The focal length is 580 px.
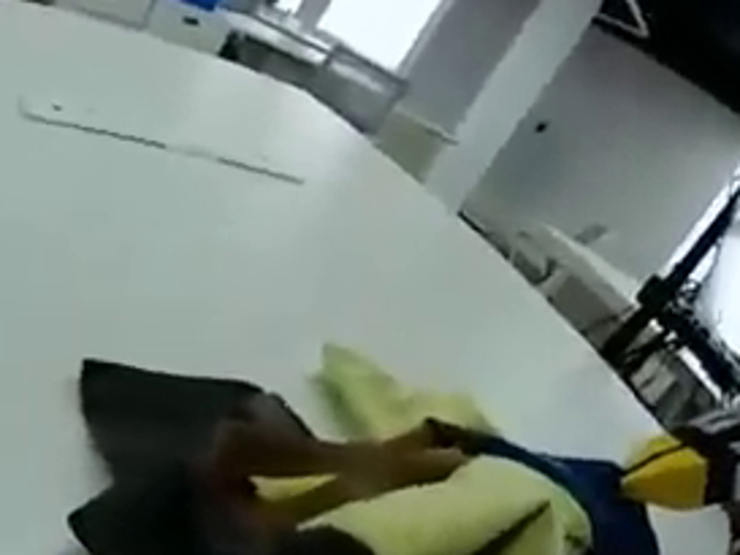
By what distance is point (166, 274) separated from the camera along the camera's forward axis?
0.974ft

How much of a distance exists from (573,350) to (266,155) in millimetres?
463

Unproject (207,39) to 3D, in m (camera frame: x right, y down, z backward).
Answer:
(-0.678, -1.108, -2.366)

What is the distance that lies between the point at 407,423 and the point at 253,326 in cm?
9.8

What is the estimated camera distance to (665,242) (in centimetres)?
465.8

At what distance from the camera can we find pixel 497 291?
28.18 inches

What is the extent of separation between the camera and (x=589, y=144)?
201.79 inches

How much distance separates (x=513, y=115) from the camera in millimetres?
4730

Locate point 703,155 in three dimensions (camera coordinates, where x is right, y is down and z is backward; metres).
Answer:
(3.062, -1.239, -4.523)

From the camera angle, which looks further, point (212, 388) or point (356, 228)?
point (356, 228)

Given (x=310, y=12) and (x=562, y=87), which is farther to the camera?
(x=310, y=12)

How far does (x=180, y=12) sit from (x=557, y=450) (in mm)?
2403

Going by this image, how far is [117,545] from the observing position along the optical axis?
0.427 feet

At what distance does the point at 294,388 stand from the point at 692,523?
510 mm

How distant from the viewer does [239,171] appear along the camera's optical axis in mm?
516

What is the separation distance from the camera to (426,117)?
4592 mm

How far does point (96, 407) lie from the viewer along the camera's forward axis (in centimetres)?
18.8

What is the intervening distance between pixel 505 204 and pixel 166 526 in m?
5.632

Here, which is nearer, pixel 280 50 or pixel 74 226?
pixel 74 226

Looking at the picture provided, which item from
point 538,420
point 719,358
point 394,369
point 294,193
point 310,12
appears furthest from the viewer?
point 310,12

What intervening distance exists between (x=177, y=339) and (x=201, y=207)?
168 mm

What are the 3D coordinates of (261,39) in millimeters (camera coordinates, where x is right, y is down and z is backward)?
(-503, -1251, -2747)

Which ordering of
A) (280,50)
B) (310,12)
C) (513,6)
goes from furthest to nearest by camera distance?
(310,12)
(513,6)
(280,50)
